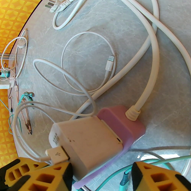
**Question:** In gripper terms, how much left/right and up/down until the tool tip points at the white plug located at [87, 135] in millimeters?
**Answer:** left: 13 millimetres, up: 11 millimetres

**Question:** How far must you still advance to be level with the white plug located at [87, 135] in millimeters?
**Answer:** 23 millimetres

